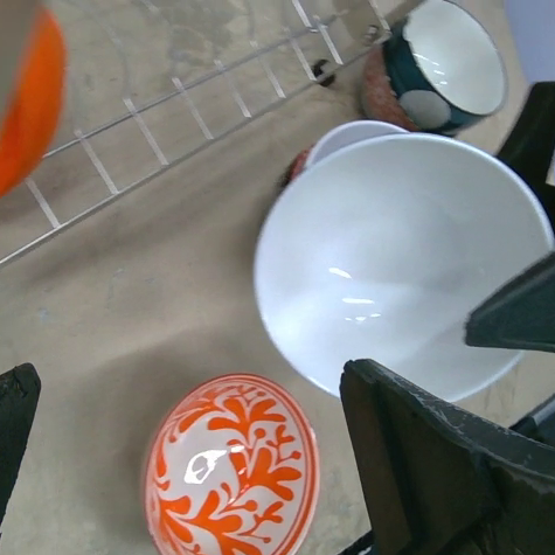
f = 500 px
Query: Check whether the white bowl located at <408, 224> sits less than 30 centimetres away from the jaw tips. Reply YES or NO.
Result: YES.
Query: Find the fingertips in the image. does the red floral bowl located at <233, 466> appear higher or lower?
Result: The red floral bowl located at <233, 466> is lower in the image.
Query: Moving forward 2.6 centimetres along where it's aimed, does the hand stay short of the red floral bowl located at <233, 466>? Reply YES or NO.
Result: YES.
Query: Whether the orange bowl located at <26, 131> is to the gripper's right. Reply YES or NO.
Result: NO.
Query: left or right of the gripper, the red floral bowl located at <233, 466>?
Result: For alignment with the red floral bowl located at <233, 466>, the direction of travel is right.
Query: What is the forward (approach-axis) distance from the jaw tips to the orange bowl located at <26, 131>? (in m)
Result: Projected onto the approach axis, the distance from the fingertips to the orange bowl located at <26, 131> comes to 0.090 metres.
